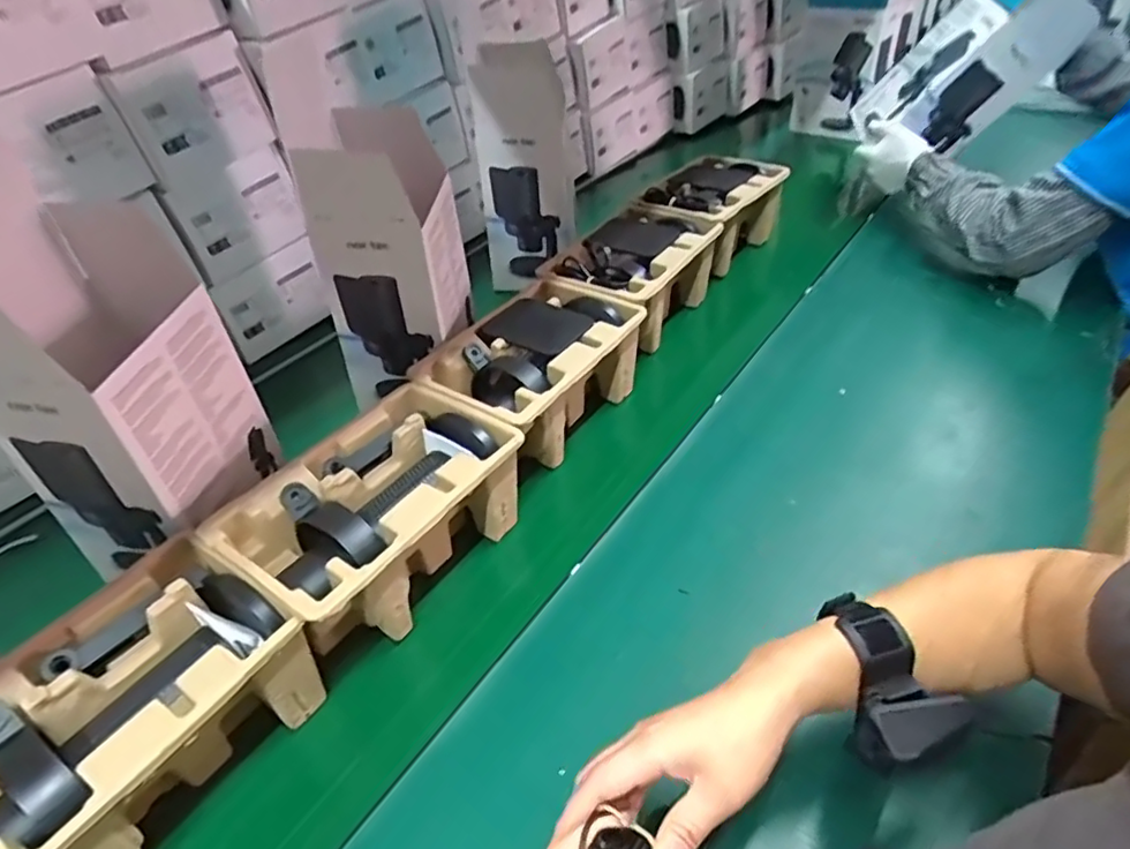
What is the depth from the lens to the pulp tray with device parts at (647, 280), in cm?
86.3
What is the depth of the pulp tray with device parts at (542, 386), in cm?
71.1
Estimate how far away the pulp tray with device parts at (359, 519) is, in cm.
56.7
